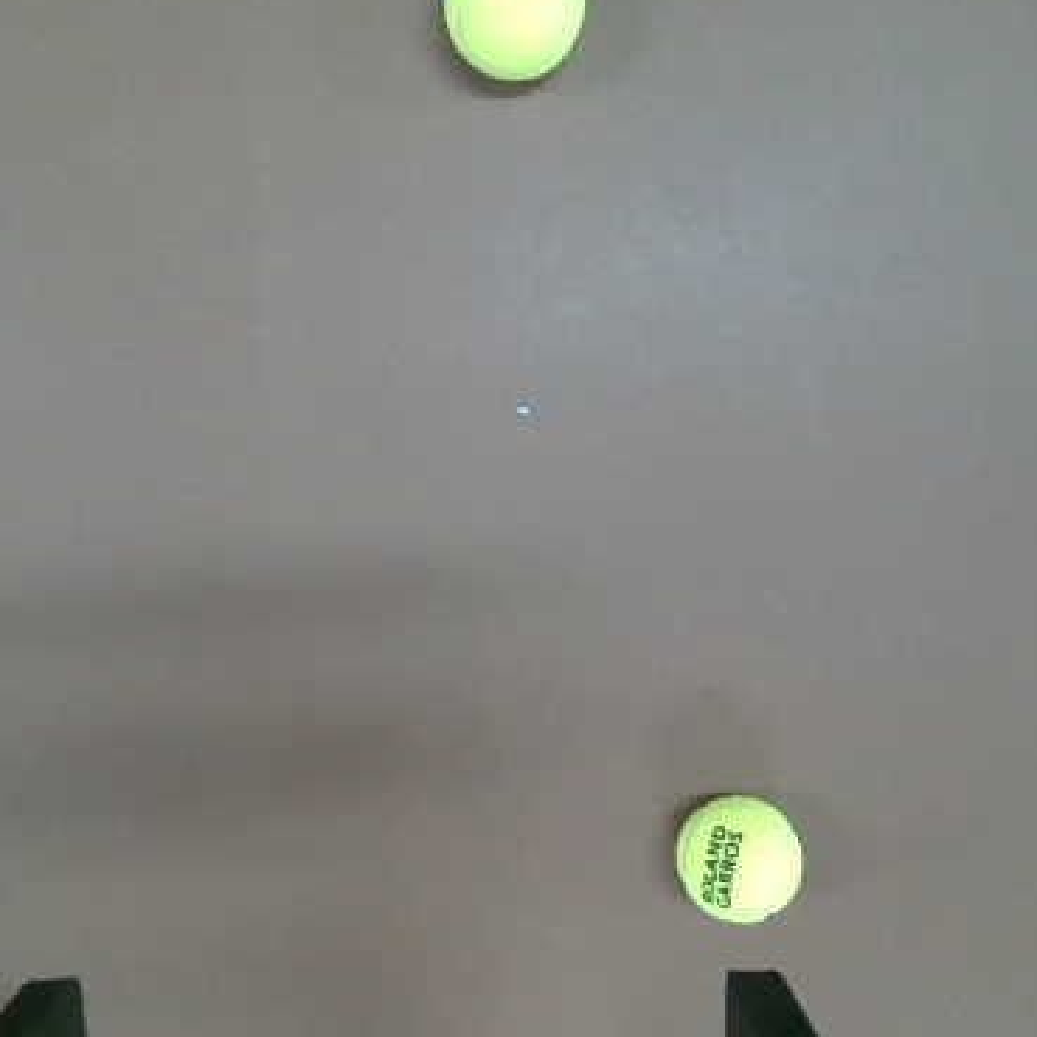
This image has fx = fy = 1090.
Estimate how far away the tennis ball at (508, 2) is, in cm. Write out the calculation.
True span: about 6.6 cm
Opposite edges: (445, 2), (583, 2)
Span in the image = 583 - 445 = 138 px
Distance from the camera = focal length * true span / span in the image = 1090 * 6.6 / 138 = 52.1 cm
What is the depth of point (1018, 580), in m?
0.606
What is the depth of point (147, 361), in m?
0.596
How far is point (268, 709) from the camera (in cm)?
63.2
